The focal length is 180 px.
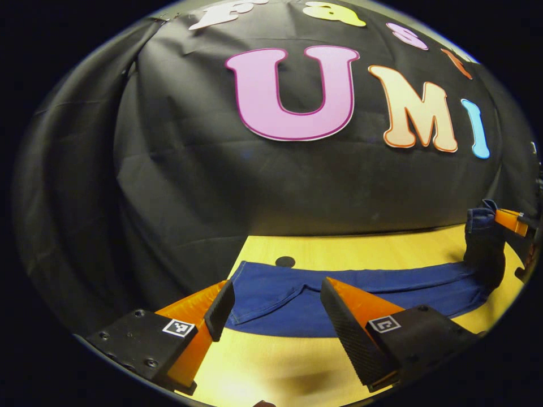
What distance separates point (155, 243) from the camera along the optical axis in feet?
1.83

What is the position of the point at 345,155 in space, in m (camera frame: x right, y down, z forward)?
(0.181, -0.134, 0.402)

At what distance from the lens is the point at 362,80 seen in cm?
30.1

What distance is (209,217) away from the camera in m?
0.54

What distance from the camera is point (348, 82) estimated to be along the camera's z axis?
30.5 centimetres

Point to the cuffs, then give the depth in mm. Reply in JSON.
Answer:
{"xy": [260, 294], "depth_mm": 343}

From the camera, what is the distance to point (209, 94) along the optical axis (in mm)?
363

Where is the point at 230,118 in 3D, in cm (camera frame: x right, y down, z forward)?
(-10.2, -23.9, 39.5)

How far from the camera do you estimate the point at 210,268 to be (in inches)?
25.16

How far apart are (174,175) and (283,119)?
353mm

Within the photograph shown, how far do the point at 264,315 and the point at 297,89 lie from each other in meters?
0.56

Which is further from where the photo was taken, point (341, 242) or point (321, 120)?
point (341, 242)

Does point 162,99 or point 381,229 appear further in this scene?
point 381,229

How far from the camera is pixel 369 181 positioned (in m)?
0.42

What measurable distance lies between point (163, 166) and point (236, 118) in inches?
10.60

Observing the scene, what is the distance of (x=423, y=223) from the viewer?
1.493ft

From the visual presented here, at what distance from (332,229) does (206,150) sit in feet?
1.45
